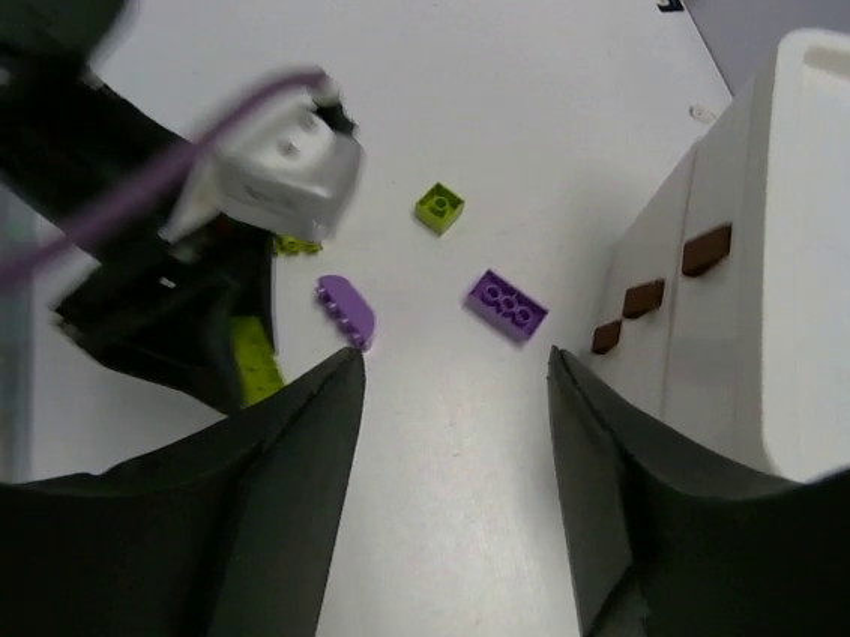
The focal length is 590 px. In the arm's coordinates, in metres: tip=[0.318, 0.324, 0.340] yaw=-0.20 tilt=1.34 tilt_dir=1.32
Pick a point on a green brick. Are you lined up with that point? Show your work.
Green brick: at (439, 209)
Going straight down, the gripper lands at: (385, 502)
Gap right in the image: about 0.027 m
Gap up in the image: about 0.245 m
Image right, in the arm's axes = (cos(yaw), sin(yaw)) = (cos(-0.20), sin(-0.20)) = (0.980, -0.199)
Image up, in the arm's axes = (-sin(yaw), cos(yaw)) = (0.199, 0.980)
Move = gap right * image right + gap up * image up = 0.027 * (0.980, -0.199) + 0.245 * (0.199, 0.980) = (0.075, 0.235) m
Goal = tip + move = (0.318, 0.324) + (0.075, 0.235) = (0.393, 0.559) m
Distance to move = sqrt(0.075^2 + 0.235^2) = 0.247 m
Lined up (within 0.02 m)? 0.247 >= 0.02, so no
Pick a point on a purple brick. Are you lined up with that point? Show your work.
Purple brick: at (499, 302)
Going straight down, the gripper lands at: (385, 502)
Gap right in the image: about 0.081 m
Gap up in the image: about 0.159 m
Image right, in the arm's axes = (cos(yaw), sin(yaw)) = (cos(-0.20), sin(-0.20)) = (0.980, -0.199)
Image up, in the arm's axes = (-sin(yaw), cos(yaw)) = (0.199, 0.980)
Move = gap right * image right + gap up * image up = 0.081 * (0.980, -0.199) + 0.159 * (0.199, 0.980) = (0.111, 0.140) m
Goal = tip + move = (0.318, 0.324) + (0.111, 0.140) = (0.429, 0.464) m
Distance to move = sqrt(0.111^2 + 0.140^2) = 0.179 m
Lined up (within 0.02 m)? 0.179 >= 0.02, so no
